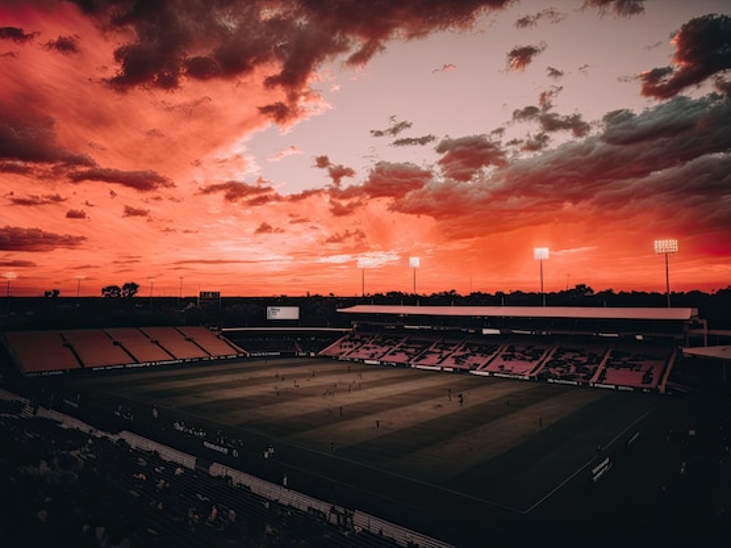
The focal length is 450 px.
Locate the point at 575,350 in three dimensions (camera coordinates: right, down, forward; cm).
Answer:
(2768, 1013, 5901)

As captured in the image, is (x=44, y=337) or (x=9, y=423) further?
(x=44, y=337)

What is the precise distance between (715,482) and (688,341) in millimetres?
35494

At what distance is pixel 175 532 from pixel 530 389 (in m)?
39.9

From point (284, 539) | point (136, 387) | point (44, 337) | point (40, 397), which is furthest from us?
point (44, 337)

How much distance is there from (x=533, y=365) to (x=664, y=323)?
16.8 meters

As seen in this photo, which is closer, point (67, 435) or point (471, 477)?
point (471, 477)

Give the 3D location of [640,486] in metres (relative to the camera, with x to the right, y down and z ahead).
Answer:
(13.61, 10.54, 22.08)

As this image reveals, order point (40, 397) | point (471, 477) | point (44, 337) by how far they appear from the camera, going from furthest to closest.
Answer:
point (44, 337)
point (40, 397)
point (471, 477)

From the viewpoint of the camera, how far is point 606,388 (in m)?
48.0

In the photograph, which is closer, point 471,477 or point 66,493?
point 66,493

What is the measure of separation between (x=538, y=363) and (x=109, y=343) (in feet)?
205

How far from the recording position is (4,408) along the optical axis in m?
34.7

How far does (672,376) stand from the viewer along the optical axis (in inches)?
1841

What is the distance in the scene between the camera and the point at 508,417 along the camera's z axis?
36515 mm

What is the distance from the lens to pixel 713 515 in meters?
19.0

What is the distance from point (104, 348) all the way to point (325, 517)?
6051 cm

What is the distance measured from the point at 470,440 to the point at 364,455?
25.0ft

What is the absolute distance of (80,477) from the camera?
66.4 ft

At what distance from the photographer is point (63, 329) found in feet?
230

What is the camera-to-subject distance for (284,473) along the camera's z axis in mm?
24270

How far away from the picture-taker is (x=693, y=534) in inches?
688

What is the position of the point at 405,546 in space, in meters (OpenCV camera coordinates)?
(1.51, 10.26, 16.83)
